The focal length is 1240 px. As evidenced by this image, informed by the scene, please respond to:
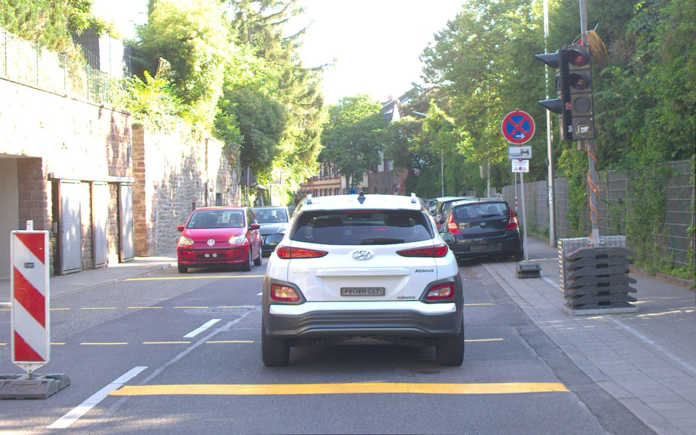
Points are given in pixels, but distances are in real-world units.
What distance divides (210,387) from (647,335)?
4.96m

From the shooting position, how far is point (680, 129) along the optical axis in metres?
19.4

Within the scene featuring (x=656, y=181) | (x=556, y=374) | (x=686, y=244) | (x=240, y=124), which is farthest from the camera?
(x=240, y=124)

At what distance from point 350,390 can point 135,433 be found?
2279 mm

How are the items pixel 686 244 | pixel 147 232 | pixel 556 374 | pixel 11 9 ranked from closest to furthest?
pixel 556 374, pixel 686 244, pixel 11 9, pixel 147 232

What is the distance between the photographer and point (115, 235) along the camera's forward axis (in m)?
30.0

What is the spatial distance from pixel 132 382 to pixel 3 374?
1437mm

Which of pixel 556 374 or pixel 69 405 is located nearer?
pixel 69 405

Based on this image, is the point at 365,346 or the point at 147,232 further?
the point at 147,232

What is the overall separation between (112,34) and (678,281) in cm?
2051

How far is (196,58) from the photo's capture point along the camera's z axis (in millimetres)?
39638

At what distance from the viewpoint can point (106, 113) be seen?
29743 mm

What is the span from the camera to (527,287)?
20.3 metres

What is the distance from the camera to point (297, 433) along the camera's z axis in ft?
26.9

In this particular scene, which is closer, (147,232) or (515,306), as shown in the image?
(515,306)

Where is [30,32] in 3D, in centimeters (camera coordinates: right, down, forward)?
(-701, -399, 2765)

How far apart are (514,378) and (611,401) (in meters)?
1.52

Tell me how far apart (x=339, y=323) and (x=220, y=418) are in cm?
187

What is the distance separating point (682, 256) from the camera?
2053cm

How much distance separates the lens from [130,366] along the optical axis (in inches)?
451

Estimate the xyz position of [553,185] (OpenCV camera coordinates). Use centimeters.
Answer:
(687, -89, 4103)

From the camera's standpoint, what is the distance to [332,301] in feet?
33.8

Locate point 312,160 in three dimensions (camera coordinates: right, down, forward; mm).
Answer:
(-2113, -3325, 79178)
